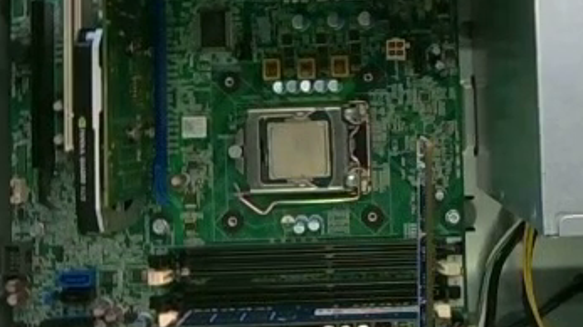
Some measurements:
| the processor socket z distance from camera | 35 centimetres |
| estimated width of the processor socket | 4 centimetres |
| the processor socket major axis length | 7 centimetres |
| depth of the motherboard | 36 centimetres |
